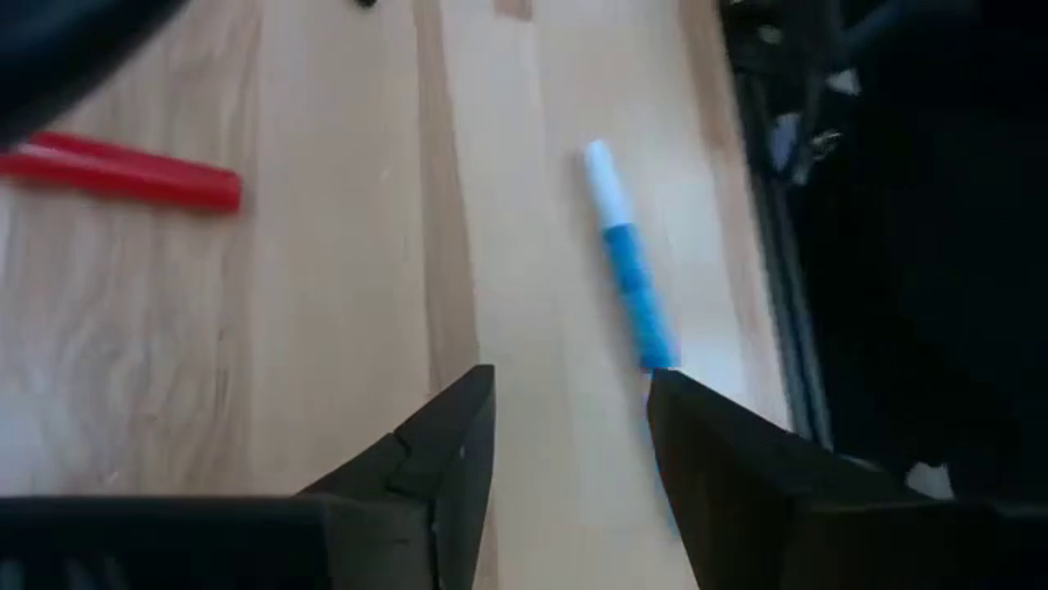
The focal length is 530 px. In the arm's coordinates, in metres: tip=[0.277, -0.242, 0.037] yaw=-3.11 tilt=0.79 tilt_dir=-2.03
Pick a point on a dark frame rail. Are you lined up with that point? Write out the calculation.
Dark frame rail: pixel (770, 246)
Where the gripper would land if lowered straight down: (493, 416)
Gap right in the picture ~ 0.121 m
Gap up in the picture ~ 0.074 m
Picture right, in the arm's axes = (cos(yaw), sin(yaw)) = (cos(-3.11), sin(-3.11)) = (-1.000, -0.032)
Picture up, in the arm's axes = (-sin(yaw), cos(yaw)) = (0.032, -1.000)
Move = gap right * picture right + gap up * picture up = 0.121 * (-1.000, -0.032) + 0.074 * (0.032, -1.000) = (-0.119, -0.078) m
Target = tip + move = (0.277, -0.242) + (-0.119, -0.078) = (0.158, -0.320) m
Length of the move = sqrt((-0.119)**2 + (-0.078)**2) = 0.142 m
Lined up (within 0.02 m)? 0.142 >= 0.02, so no
